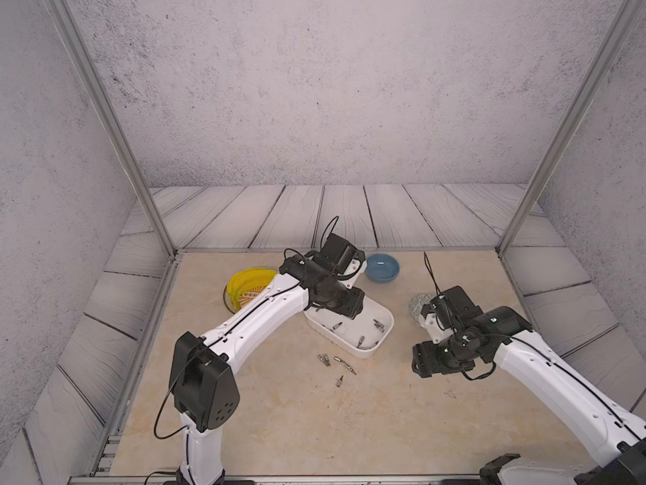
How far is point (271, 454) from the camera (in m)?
0.815
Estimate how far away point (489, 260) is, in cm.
121.8
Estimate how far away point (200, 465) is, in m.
0.587
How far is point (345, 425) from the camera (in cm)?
85.2
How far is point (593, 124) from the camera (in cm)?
86.6
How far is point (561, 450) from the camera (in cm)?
81.2
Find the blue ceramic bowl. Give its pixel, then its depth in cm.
(380, 268), 116.1 cm
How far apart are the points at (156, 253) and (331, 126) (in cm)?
72.2
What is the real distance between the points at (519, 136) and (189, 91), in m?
0.880
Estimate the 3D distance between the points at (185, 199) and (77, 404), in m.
0.634
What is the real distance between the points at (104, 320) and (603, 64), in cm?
133.5
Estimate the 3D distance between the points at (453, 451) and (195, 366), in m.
0.633
